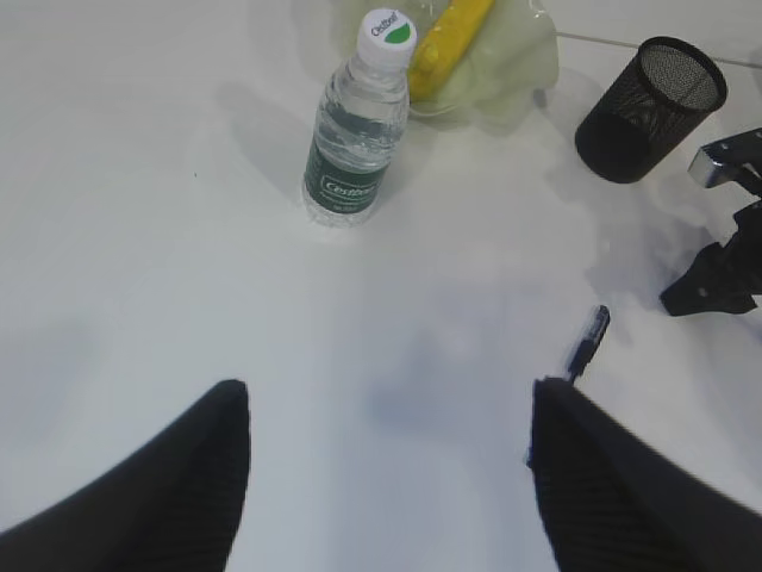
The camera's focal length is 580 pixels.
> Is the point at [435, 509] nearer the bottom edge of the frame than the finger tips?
Yes
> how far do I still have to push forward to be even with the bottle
10.6 in
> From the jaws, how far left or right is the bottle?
Left by 0.8 in
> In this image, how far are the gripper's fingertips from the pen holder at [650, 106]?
17.7 in
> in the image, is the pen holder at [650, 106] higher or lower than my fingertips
Higher
